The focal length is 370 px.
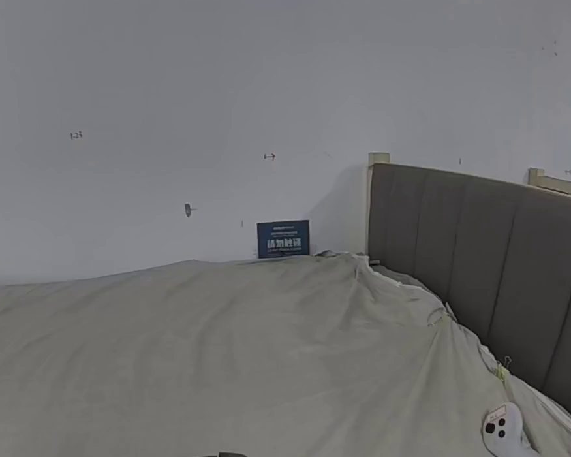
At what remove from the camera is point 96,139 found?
1053 millimetres

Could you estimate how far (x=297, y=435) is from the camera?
0.424 m

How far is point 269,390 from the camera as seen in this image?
20.30 inches

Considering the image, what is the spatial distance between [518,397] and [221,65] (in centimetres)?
112.8

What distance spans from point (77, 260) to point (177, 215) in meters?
0.377

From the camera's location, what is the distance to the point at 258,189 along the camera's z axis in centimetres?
120.1

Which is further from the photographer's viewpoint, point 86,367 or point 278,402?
point 86,367

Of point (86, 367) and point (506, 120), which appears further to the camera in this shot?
point (506, 120)

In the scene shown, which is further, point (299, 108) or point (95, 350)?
point (299, 108)

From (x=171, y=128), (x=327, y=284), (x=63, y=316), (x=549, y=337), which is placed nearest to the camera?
(x=549, y=337)

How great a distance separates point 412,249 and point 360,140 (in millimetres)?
490

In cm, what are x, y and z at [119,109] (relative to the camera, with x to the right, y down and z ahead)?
(-49.8, -39.1, 105.3)

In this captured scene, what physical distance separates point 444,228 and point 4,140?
130.3 cm

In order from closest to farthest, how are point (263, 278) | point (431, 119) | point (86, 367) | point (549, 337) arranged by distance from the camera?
1. point (549, 337)
2. point (86, 367)
3. point (263, 278)
4. point (431, 119)

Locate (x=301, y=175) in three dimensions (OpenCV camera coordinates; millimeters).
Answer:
(56, -174, 1225)

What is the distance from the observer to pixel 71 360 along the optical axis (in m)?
0.569

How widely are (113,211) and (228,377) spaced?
783 mm

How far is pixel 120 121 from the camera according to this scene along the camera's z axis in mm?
1060

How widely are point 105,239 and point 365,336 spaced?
0.880 m

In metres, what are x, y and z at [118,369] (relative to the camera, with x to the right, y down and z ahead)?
(-0.283, 0.237, 0.553)

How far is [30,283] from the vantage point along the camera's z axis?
1064mm

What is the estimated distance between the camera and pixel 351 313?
2.468 ft

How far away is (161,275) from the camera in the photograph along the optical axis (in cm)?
104.2
